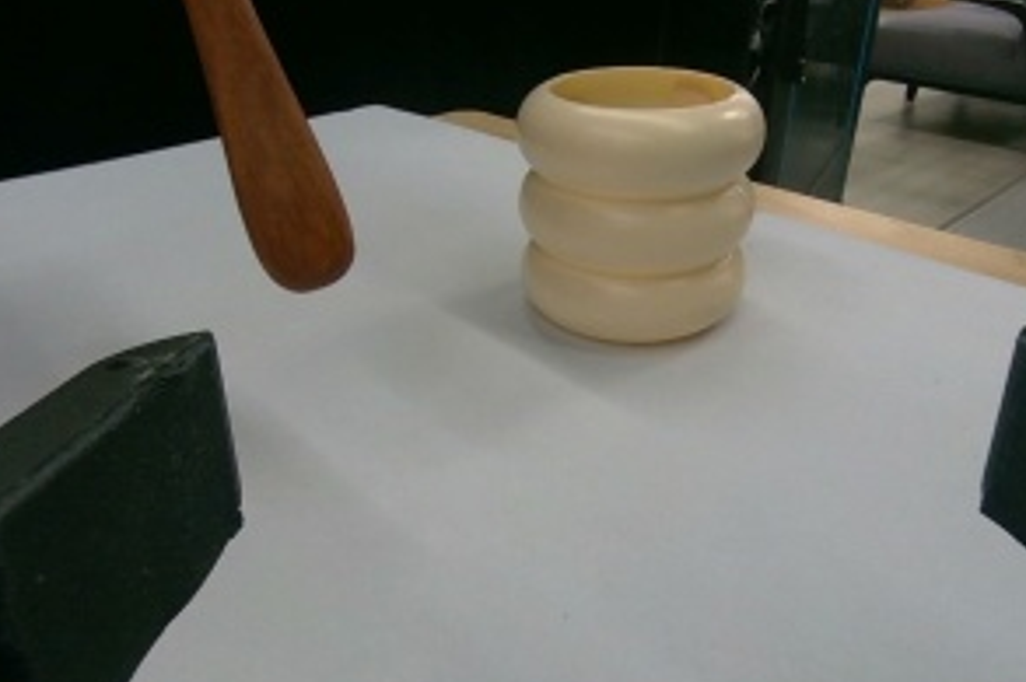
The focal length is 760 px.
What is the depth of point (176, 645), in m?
0.203
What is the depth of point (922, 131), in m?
3.256
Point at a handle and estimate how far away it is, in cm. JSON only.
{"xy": [292, 204], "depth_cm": 22.1}
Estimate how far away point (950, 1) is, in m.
2.985
